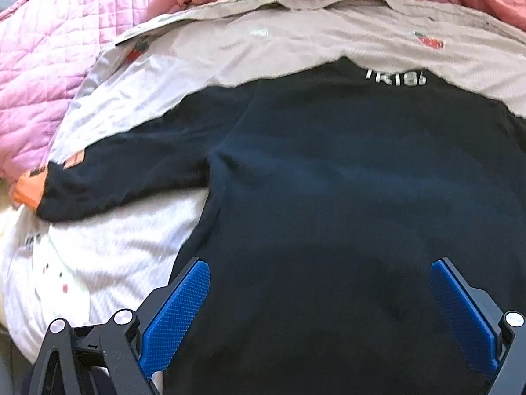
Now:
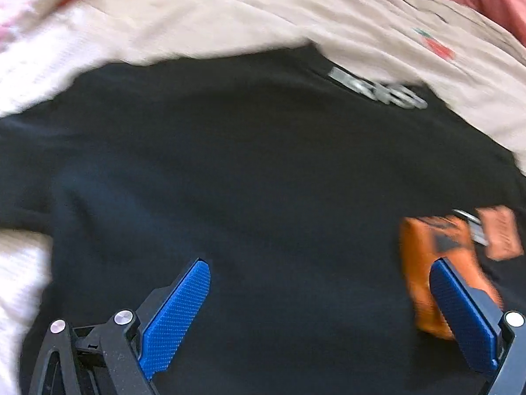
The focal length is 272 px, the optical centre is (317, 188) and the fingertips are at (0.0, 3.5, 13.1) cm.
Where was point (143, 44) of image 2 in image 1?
[229, 74]
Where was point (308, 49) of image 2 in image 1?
[343, 61]
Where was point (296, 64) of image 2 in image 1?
[339, 71]
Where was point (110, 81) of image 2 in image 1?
[216, 96]
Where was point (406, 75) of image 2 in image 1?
[411, 66]
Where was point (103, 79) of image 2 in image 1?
[210, 96]
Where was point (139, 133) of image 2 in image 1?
[252, 122]
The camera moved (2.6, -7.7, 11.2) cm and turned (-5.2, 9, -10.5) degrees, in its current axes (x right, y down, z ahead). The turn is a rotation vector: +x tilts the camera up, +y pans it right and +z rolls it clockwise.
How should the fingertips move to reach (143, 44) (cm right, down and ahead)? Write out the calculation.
Match in image 1: (229, 74)
Lens distortion: too large to triangulate
Estimated depth ≈ 19.9 cm
Right of the camera ≈ -17.1 cm
Down from the camera ≈ -14.1 cm
From the fingertips = (right, down, depth) - fingertips = (-17.1, -14.1, 19.9) - (0.0, 3.5, 13.1) = (-17.1, -17.6, 6.8) cm
Is that point where the fingertips would close? no
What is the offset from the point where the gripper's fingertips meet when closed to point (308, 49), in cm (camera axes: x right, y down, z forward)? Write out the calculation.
Match in image 1: (343, 61)
Lens distortion: too large to triangulate
Estimated depth ≈ 22.3 cm
Right of the camera ≈ -0.8 cm
Down from the camera ≈ -12.5 cm
From the fingertips = (right, down, depth) - fingertips = (-0.8, -12.5, 22.3) - (0.0, 3.5, 13.1) = (-0.8, -16.0, 9.2) cm
Is that point where the fingertips would close? no
